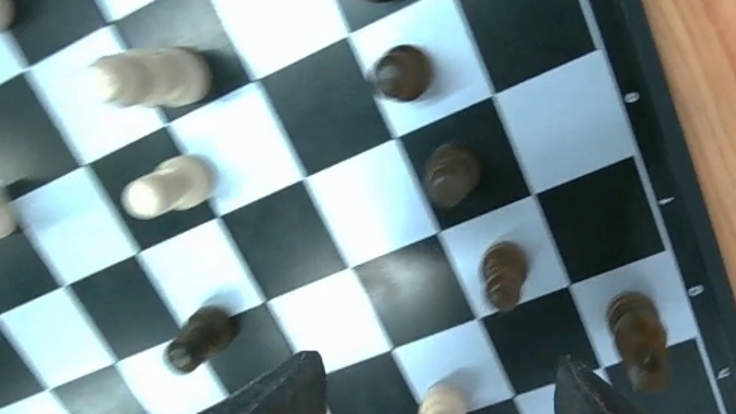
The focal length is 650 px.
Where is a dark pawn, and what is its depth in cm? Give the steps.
Pixel: (205, 336)
Opposite edges: (169, 362), (228, 315)
Size in the image = sqrt((228 - 169)^2 + (362 - 315)^2) = 75 px
True size ≈ 2.5 cm
Depth = focal length * true size / size in the image = 650 * 2.5 / 75 = 21.7 cm
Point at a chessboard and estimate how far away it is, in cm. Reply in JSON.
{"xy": [325, 246], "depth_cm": 20.7}
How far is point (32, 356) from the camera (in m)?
0.232
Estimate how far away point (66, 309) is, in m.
0.224
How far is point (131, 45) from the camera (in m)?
0.190
